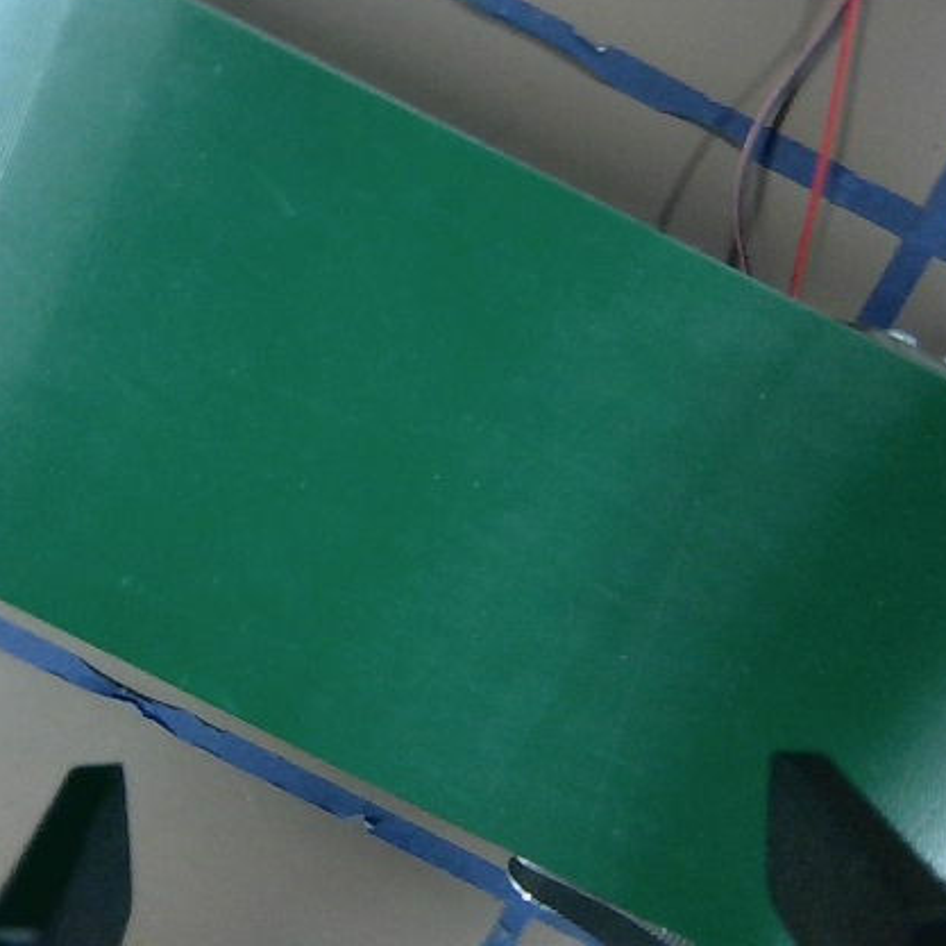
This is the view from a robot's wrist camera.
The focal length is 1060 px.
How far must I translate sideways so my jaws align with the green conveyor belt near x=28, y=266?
left: 8.9 centimeters
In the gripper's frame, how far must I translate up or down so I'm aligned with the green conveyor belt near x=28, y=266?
up: 7.9 centimeters
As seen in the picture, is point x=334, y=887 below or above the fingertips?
below
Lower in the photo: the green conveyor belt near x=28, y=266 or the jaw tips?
the jaw tips
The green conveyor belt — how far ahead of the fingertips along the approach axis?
approx. 9.1 centimeters
